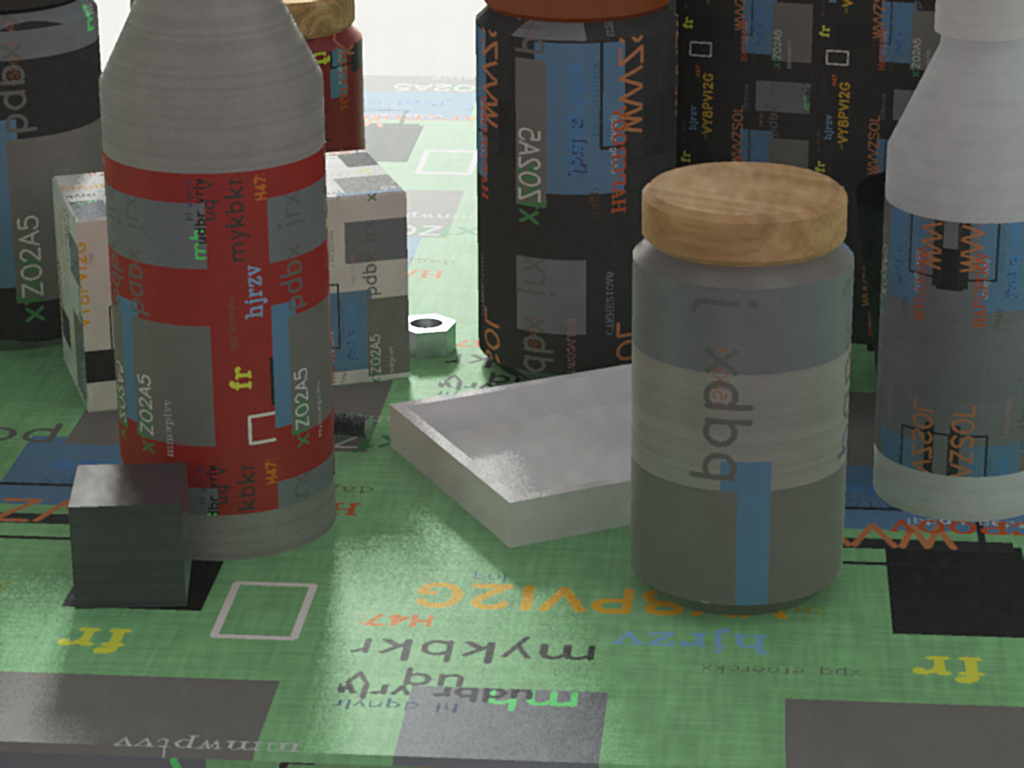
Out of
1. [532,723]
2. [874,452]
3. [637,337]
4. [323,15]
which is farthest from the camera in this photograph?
[323,15]

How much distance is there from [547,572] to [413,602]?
0.045m

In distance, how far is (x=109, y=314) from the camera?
0.957 m

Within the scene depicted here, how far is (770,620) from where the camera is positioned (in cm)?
80.6

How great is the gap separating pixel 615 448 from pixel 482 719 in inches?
7.65

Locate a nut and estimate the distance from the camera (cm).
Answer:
(431, 336), 101.6 cm

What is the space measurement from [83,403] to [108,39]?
8.349 feet

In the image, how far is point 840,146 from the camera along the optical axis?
100.7 cm

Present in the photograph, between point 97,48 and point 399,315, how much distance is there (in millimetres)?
152

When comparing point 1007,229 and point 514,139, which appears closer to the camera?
point 1007,229

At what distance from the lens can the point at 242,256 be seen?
0.817 m

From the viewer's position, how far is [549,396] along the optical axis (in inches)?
37.51

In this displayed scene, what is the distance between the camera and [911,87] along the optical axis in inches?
39.06

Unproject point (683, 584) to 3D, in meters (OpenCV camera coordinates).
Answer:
(0.050, 0.058, 0.805)

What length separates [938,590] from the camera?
0.825 metres

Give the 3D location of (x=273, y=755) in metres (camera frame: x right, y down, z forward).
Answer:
(-0.063, 0.098, 0.732)

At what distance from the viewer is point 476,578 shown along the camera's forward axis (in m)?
0.835

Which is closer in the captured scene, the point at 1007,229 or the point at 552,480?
the point at 1007,229
